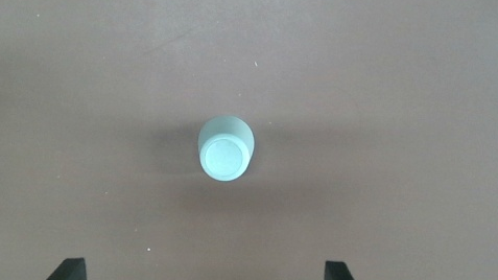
to point at the light blue cup seen at (226, 137) how must the gripper move in left right and up down
Measure in inches.
right 0.1; up 0.4
Along the gripper's pointing direction, how far is the fingertip plane from the light blue cup seen at (226, 137)? Measure in inches. Just the number.
11.7
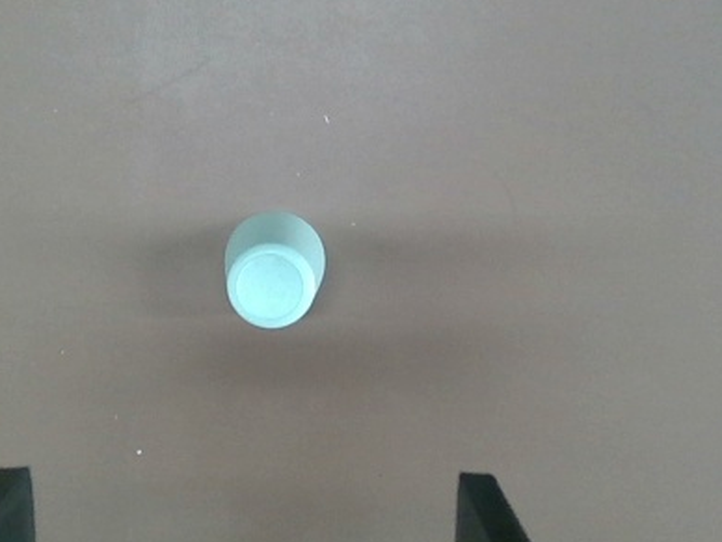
Along the gripper's pointing direction, how far is the fingertip plane from the light blue cup seen at (272, 252)? Measure in inches. Just the number.
11.6
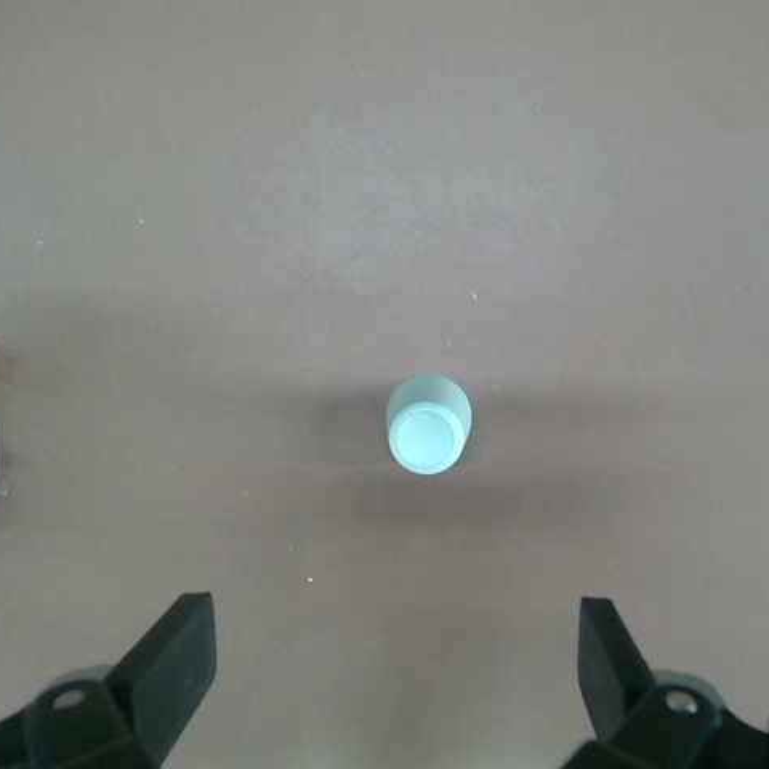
Along the gripper's pointing direction, how far is the fingertip plane from the light blue cup seen at (428, 407)? Measure in inches. Just the number.
11.7
